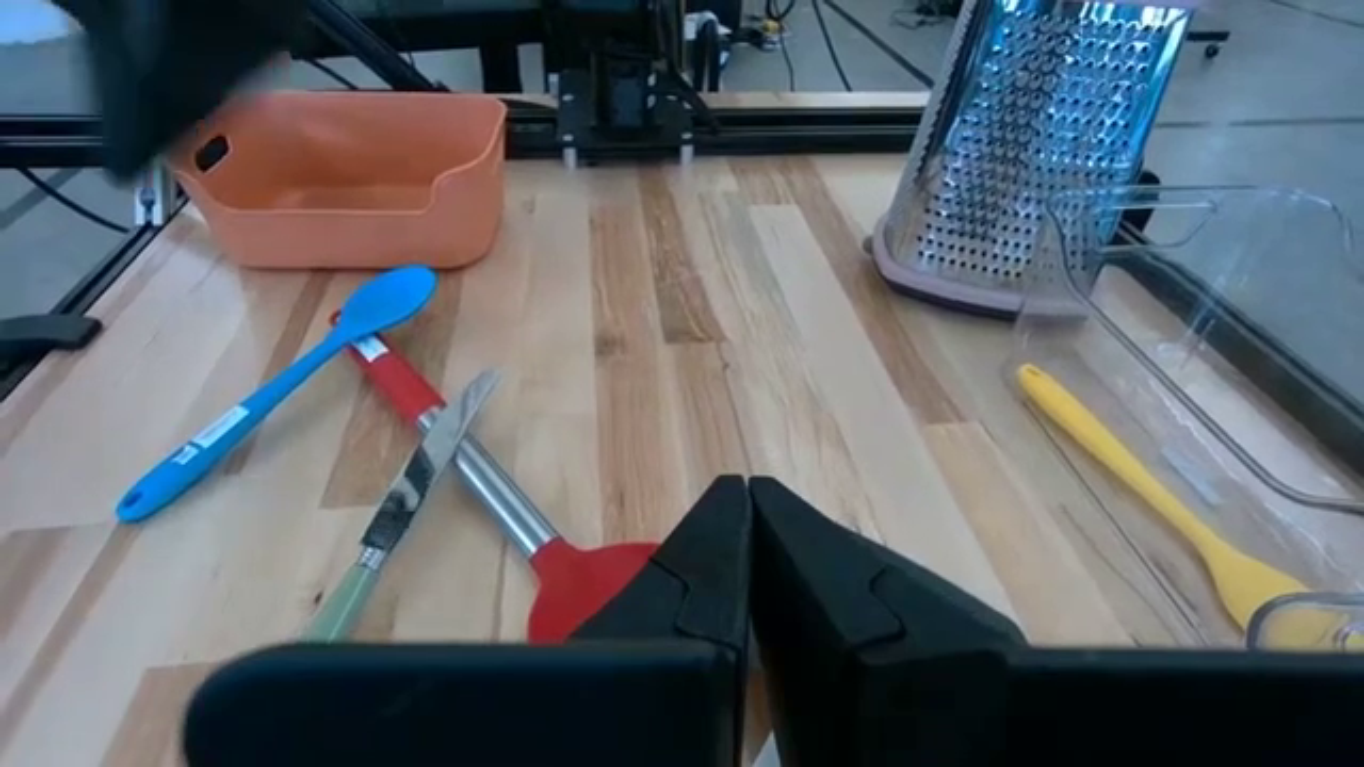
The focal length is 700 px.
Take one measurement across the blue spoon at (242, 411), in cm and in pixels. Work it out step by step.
True size ≈ 19.9 cm
Endpoints: (115, 510), (427, 269)
Size in pixels = √((427 - 115)² + (510 - 269)²) = 394 px
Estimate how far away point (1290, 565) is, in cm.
32.3
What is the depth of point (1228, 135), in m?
2.96
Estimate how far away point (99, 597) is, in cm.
28.7
